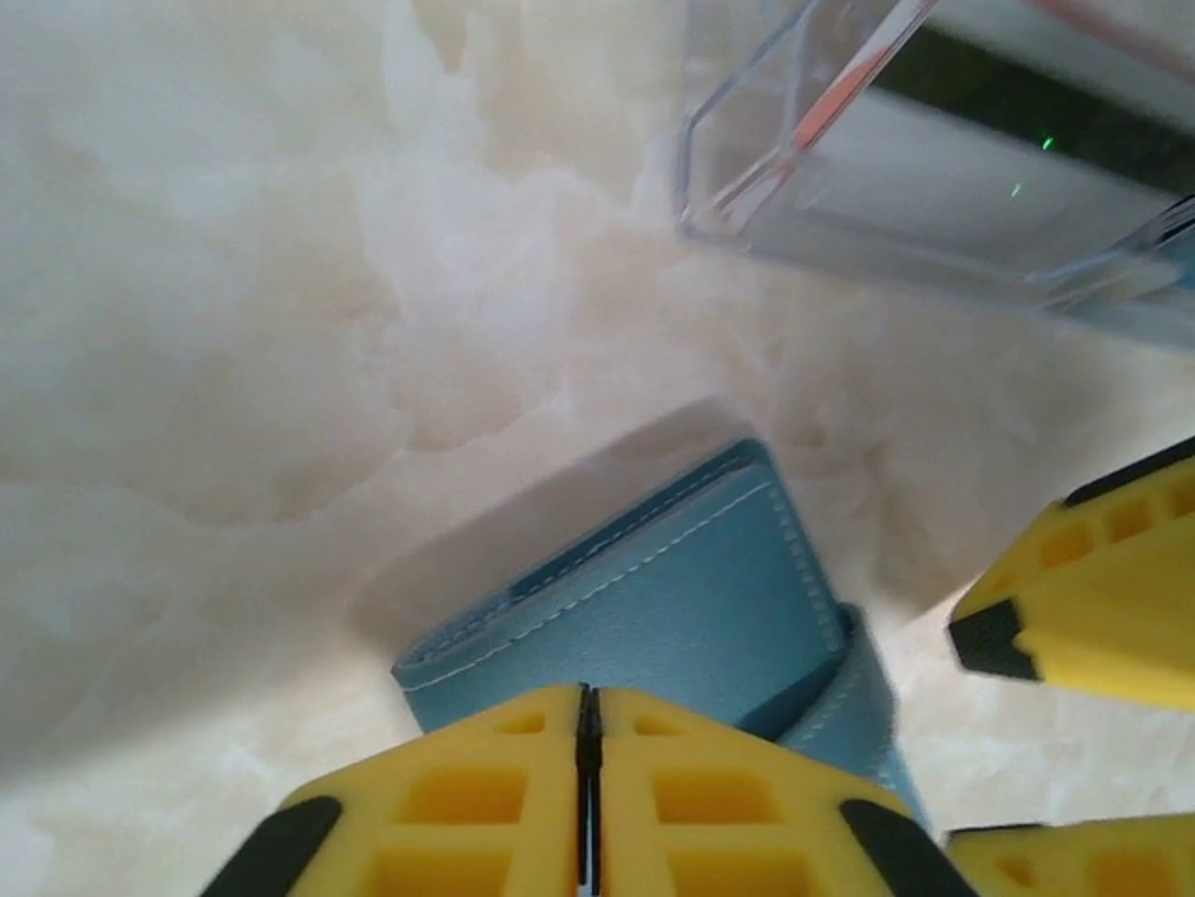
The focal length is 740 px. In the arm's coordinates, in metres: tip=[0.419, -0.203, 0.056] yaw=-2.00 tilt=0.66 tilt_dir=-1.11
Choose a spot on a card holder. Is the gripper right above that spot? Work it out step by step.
Card holder: at (652, 598)
Spot straight below the gripper: (529, 682)
Gap right in the picture ≈ 0.021 m
Gap up in the picture ≈ 0.013 m
Picture right, in the arm's axes = (cos(yaw), sin(yaw)) = (cos(-2.00), sin(-2.00)) = (-0.416, -0.909)
Picture up, in the arm's axes = (-sin(yaw), cos(yaw)) = (0.909, -0.416)
Move = gap right · picture right + gap up · picture up = 0.021 · (-0.416, -0.909) + 0.013 · (0.909, -0.416) = (0.003, -0.024) m
New position = tip + move = (0.419, -0.203) + (0.003, -0.024) = (0.422, -0.227) m
Length of the move = √(0.003² + (-0.024)²) = 0.024 m
Lined up (within 0.02 m)? 0.024 ≥ 0.02, so no
